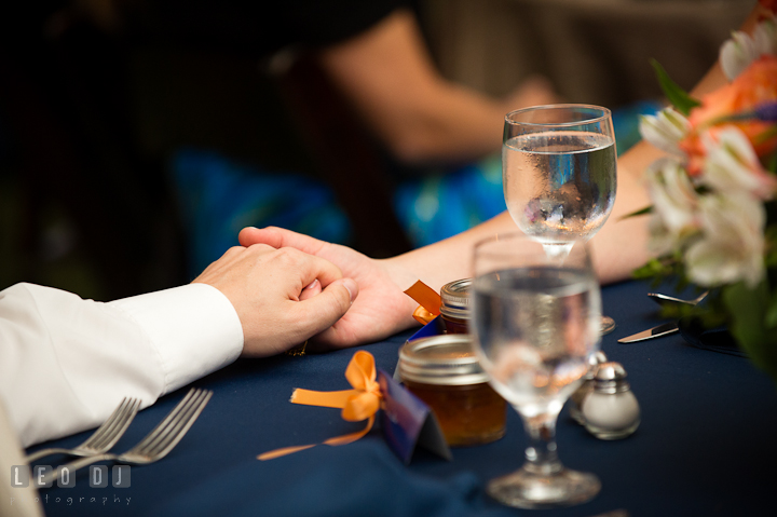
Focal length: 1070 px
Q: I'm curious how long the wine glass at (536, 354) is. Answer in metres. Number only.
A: 0.153
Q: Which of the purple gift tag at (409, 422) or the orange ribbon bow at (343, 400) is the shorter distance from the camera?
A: purple gift tag
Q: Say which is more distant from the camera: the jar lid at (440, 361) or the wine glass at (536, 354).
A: jar lid
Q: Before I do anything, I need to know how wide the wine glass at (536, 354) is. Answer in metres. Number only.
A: 0.068
